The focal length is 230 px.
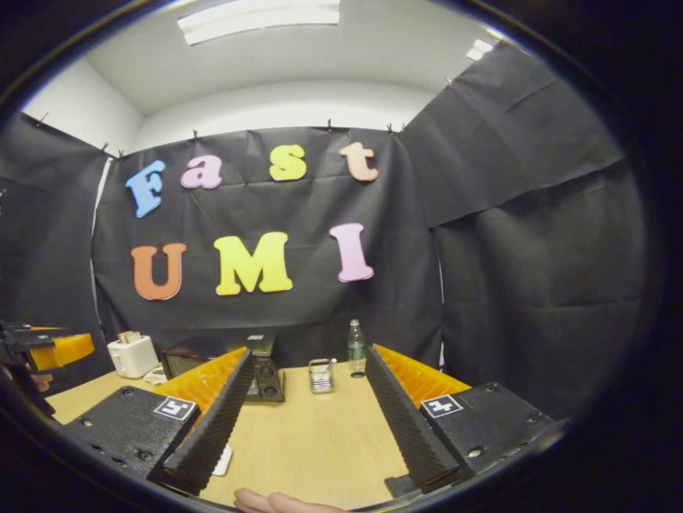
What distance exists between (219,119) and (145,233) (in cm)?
99.4

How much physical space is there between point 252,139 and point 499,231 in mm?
1292

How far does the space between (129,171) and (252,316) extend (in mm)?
1191

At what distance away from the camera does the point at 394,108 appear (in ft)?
4.59

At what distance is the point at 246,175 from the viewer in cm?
100.8

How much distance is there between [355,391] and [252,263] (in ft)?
2.37

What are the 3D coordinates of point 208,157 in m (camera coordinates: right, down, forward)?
(-0.684, -0.615, 0.950)

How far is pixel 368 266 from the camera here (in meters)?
1.04

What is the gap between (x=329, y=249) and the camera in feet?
3.37

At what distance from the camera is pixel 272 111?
117.6 cm

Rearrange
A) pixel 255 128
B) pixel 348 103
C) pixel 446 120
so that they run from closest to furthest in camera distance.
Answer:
pixel 446 120 → pixel 255 128 → pixel 348 103

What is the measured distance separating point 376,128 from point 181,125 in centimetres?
142.4

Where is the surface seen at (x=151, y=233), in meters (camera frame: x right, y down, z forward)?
(-0.915, -0.139, 0.821)

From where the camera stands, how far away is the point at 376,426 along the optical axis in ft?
1.28

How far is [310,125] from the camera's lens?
116.5 cm

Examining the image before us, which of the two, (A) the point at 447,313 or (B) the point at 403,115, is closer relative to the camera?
(A) the point at 447,313

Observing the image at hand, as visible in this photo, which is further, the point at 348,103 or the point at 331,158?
the point at 348,103

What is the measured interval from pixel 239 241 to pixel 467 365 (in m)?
1.26

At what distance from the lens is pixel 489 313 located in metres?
0.76

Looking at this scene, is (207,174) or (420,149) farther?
(420,149)

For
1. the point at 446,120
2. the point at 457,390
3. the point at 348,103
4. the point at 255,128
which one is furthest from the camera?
the point at 348,103

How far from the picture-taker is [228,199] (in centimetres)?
97.0

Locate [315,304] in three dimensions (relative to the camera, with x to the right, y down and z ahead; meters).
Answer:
(-0.109, 0.237, 0.962)
